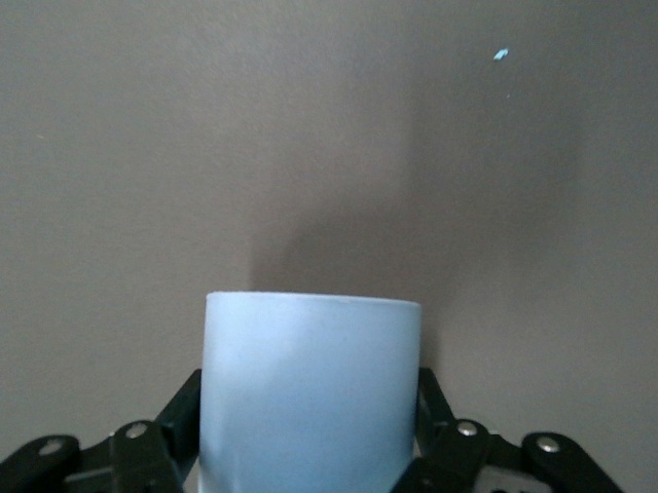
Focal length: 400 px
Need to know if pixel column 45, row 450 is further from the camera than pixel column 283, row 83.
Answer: No.
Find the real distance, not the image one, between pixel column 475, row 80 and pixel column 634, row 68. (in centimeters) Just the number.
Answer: 7.6
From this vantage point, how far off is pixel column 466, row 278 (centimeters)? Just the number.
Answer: 19.4
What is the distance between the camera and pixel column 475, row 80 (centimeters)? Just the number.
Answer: 19.3
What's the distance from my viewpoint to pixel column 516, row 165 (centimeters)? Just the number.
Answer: 19.3
